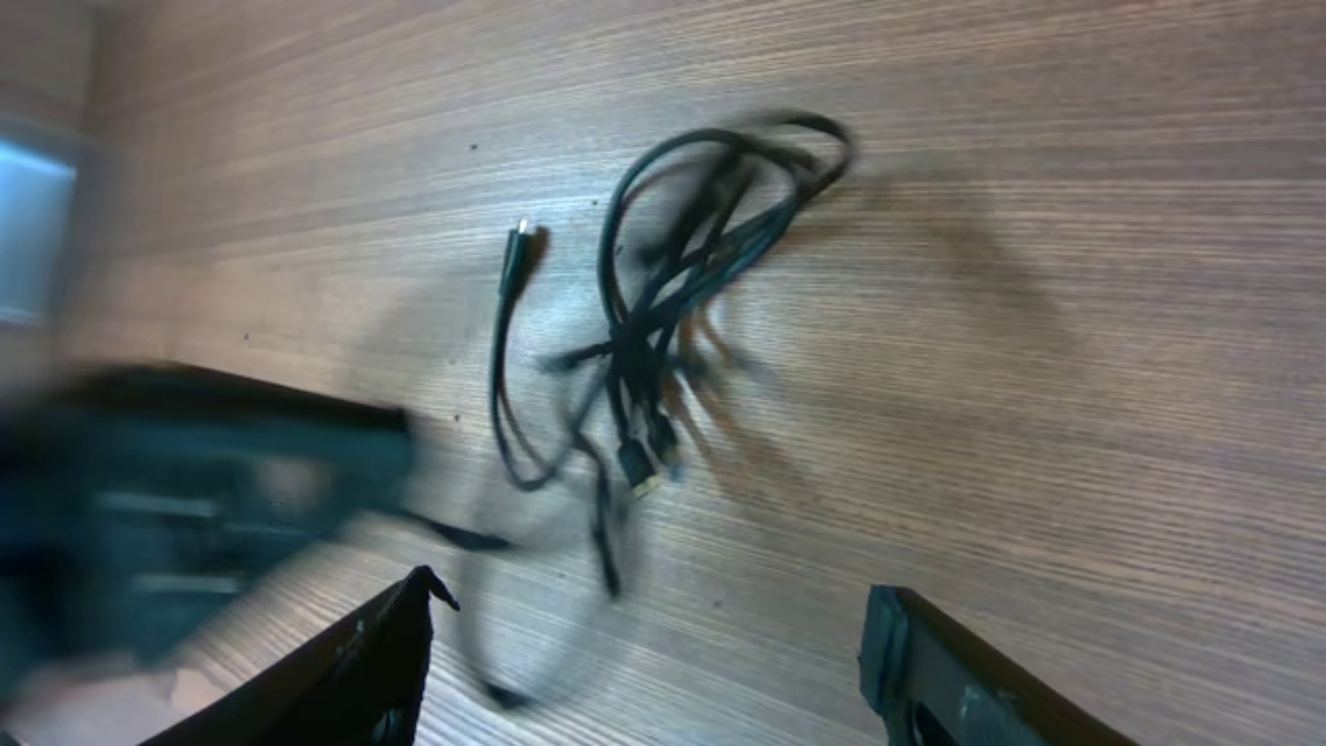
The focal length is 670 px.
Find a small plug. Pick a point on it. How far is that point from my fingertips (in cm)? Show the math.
Where the fingertips would meet: at (654, 618), depth: about 9.5 cm
Small plug: at (632, 458), depth: about 34.4 cm
Forward = object depth - fingertip depth = 34.4 - 9.5 = 24.9 cm
Right of the fingertips: about -1.2 cm
Down from the fingertips: about 1.0 cm
Straight-line distance = sqrt(forward^2 + right^2 + down^2) = sqrt(24.9^2 + (-1.2)^2 + 1.0^2) = 24.9 cm
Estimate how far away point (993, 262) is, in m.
0.268
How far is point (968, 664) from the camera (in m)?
0.069
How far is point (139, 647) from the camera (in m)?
0.155
